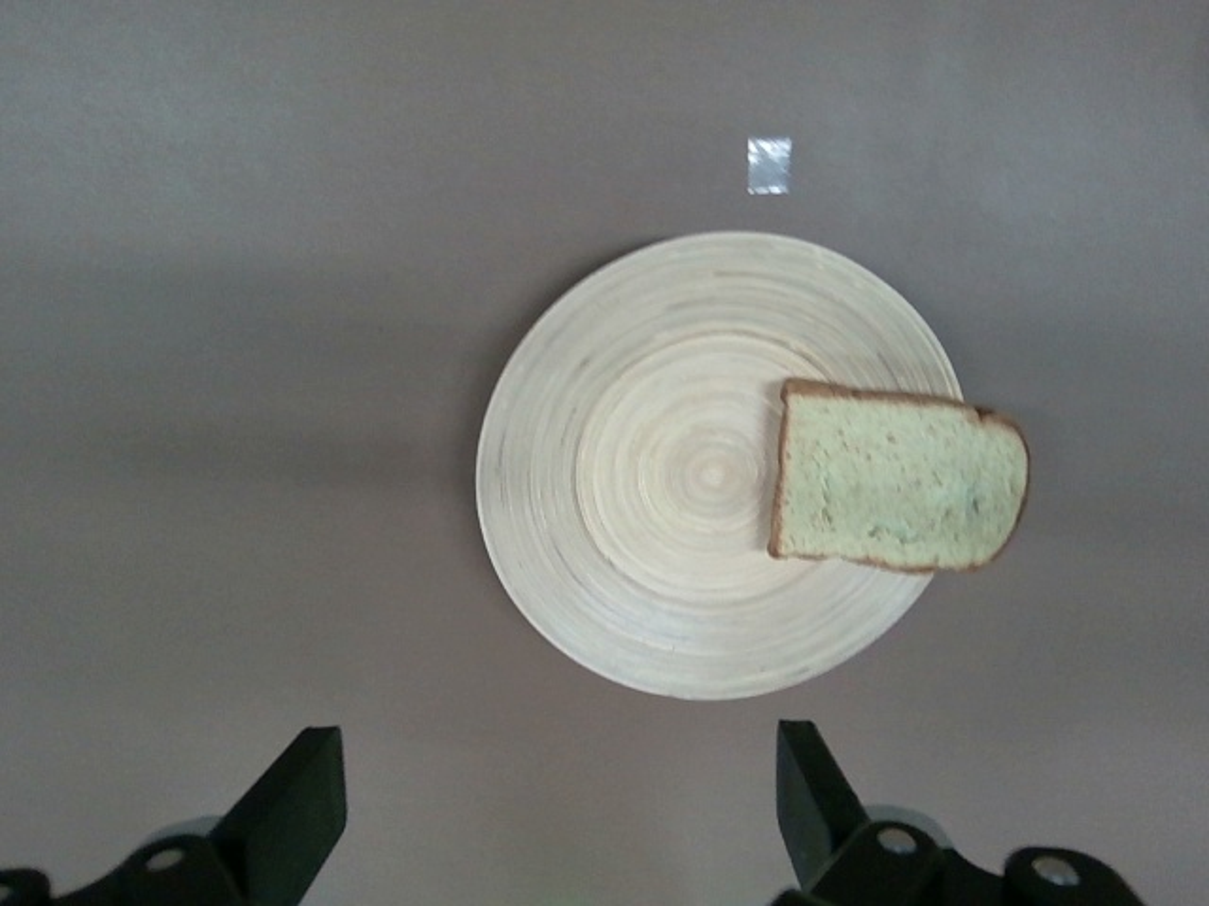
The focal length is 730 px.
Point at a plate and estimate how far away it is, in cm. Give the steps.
Pixel: (628, 442)
Opposite edges: (671, 696), (752, 235)
Apparent size = sqrt((752 - 671)^2 + (696 - 235)^2) = 468 px
Actual size ≈ 29.7 cm
Distance = focal length * actual size / apparent size = 730 * 29.7 / 468 = 46.3 cm
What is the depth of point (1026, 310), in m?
0.457
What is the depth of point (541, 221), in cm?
43.2
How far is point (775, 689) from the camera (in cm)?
48.9
